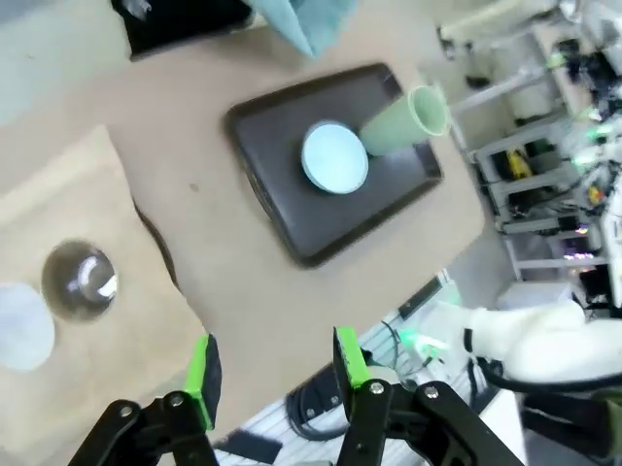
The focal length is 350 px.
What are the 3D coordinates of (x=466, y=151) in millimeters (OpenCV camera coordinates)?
(1102, -596, 2155)

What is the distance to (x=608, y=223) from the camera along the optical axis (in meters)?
1.502

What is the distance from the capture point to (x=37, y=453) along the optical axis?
0.358 meters

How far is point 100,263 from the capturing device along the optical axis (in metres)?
0.439

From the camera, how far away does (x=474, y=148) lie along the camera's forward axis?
2201 millimetres

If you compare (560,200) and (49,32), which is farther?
(560,200)

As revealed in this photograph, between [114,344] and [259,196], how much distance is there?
31.5 centimetres

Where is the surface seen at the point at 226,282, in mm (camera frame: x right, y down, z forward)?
(-116, 63, 523)

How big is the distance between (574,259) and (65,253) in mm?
2714

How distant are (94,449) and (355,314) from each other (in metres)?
0.561

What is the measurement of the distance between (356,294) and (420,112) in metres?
0.340

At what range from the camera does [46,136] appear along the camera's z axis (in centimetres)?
41.7

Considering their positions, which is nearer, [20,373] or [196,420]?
[196,420]

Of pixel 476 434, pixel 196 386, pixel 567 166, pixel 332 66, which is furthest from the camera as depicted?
pixel 567 166

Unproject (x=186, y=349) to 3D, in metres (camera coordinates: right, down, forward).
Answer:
(-0.166, 0.156, 0.466)

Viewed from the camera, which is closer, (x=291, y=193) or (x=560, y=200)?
(x=291, y=193)

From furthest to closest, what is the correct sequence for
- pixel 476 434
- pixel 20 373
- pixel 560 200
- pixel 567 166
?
pixel 560 200 > pixel 567 166 > pixel 20 373 > pixel 476 434

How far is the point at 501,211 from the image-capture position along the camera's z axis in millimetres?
2164

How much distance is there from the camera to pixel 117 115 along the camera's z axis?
468mm

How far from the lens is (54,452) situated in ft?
1.227

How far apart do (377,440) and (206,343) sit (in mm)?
76

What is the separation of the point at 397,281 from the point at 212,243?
1.163ft

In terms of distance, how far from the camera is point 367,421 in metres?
0.088
